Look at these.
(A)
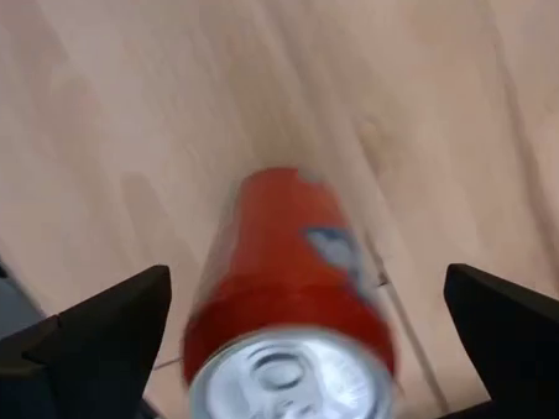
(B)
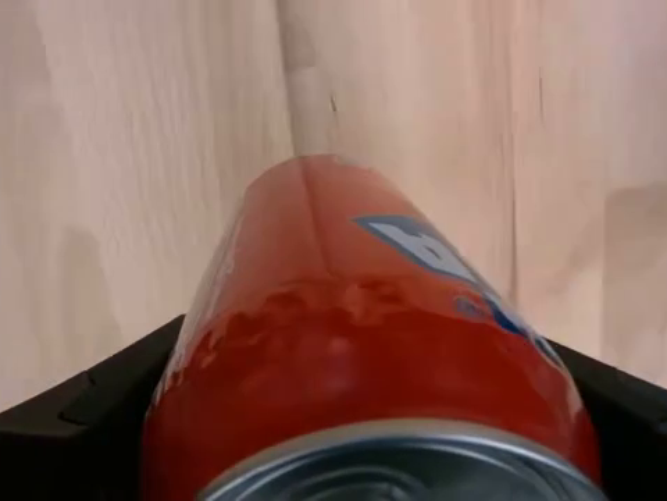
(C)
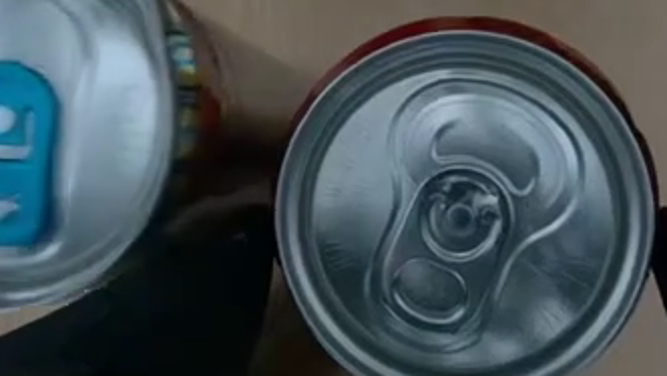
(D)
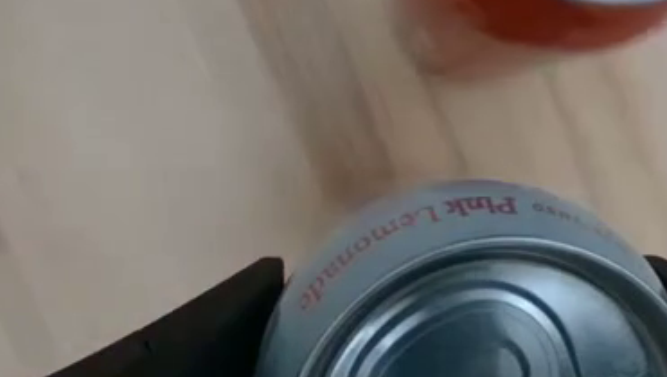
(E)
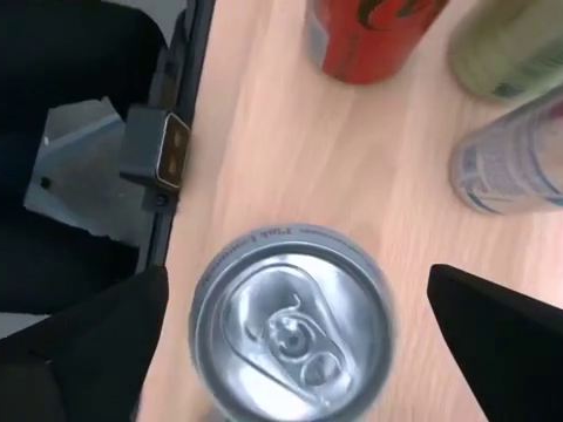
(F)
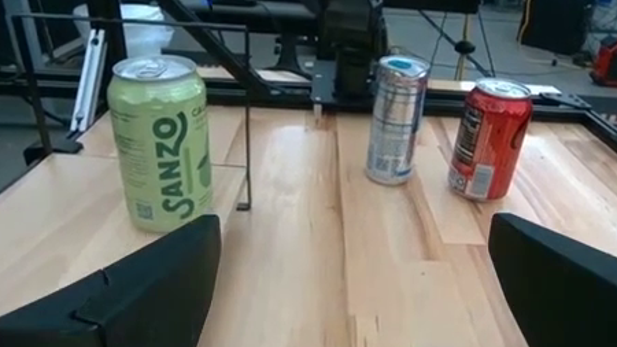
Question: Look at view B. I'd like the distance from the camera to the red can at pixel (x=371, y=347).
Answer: Around 5.6 cm.

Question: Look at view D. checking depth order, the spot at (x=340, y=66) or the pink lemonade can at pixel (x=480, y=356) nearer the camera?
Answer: The pink lemonade can at pixel (x=480, y=356).

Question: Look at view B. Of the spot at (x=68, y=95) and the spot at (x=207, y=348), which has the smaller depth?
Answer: The spot at (x=207, y=348).

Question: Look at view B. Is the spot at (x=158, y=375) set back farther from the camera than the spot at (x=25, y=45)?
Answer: No.

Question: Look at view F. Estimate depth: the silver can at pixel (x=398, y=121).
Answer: Around 46.4 cm.

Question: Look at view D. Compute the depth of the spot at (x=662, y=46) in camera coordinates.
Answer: Around 19.8 cm.

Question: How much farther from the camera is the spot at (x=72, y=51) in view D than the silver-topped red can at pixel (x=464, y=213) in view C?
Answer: 11.9 cm.

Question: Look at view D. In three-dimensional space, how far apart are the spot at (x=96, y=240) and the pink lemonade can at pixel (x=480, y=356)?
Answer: Around 18.2 cm.

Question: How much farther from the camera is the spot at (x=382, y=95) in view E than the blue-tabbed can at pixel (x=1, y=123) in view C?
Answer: 13.9 cm.

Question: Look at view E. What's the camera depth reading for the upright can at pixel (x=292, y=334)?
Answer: Around 9.9 cm.

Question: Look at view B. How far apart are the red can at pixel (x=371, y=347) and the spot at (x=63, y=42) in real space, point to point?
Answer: Around 18.3 cm.

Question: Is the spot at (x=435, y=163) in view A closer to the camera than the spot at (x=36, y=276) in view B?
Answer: No.

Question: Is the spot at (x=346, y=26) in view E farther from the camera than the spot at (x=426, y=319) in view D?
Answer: Yes.

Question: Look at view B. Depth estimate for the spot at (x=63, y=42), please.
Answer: Around 16.7 cm.

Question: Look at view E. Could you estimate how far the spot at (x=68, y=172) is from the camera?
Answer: Around 102.2 cm.

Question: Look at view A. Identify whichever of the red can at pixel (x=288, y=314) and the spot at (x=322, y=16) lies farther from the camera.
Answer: The spot at (x=322, y=16).

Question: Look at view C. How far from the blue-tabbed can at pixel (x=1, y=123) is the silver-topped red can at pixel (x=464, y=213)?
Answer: Around 6.5 cm.

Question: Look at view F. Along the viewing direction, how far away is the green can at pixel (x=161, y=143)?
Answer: Around 30.2 cm.

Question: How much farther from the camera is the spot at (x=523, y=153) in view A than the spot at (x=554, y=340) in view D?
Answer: 17.6 cm.

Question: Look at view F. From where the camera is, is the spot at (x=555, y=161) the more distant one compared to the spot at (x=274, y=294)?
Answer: Yes.

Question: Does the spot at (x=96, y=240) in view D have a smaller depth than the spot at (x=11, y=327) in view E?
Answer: Yes.

